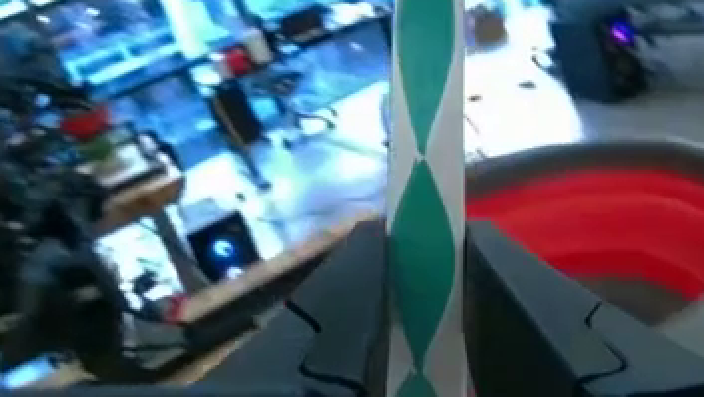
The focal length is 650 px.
camera depth of the point at (x=254, y=40) - 4.3 m
the thin green-and-white patterned strip at (x=427, y=90) z distance from camera - 0.1 m
depth reading for the point at (x=513, y=184) - 0.4 m
distance from camera to the point at (x=314, y=156) - 4.4 m
